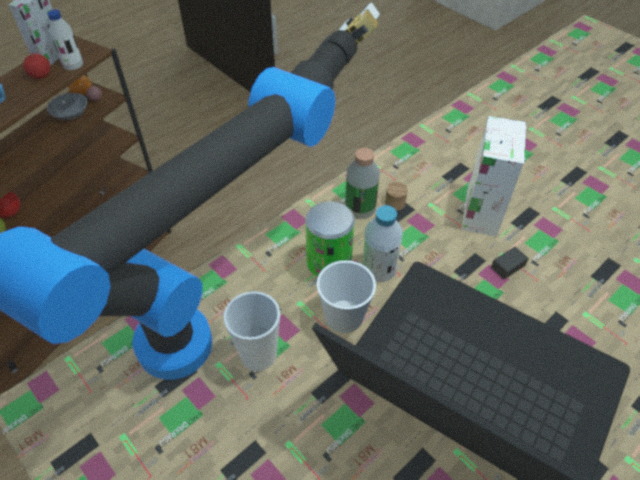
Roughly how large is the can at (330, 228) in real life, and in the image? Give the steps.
Actual size ≈ 9.2 cm
Opposite edges: (330, 202), (330, 263)
Apparent size = 263 - 202 = 61 px
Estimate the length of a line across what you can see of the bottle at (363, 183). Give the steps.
Actual size ≈ 5.2 cm
Opposite edges: (346, 182), (378, 184)
Apparent size = √((378 - 346)² + (184 - 182)²) = 32 px
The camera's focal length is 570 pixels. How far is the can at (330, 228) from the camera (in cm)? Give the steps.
Depth = focal length × actual size / apparent size = 570 × 9.2 / 61 = 86.0 cm
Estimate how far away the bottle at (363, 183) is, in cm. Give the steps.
Depth = focal length × actual size / apparent size = 570 × 5.2 / 32 = 92.6 cm
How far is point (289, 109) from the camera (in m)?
0.745
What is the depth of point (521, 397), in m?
0.777
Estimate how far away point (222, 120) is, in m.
2.572
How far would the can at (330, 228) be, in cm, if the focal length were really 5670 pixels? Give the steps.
Depth = focal length × actual size / apparent size = 5670 × 9.2 / 61 = 855.1 cm
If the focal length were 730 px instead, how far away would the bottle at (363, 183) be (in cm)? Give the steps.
Depth = focal length × actual size / apparent size = 730 × 5.2 / 32 = 118.6 cm
